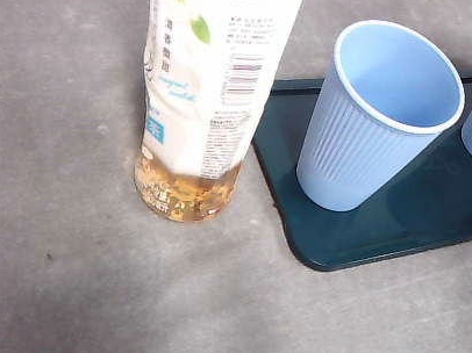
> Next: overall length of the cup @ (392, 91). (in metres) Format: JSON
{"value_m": 0.121}
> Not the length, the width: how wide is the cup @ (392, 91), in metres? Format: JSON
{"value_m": 0.074}
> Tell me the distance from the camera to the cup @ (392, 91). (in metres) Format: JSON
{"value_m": 0.356}
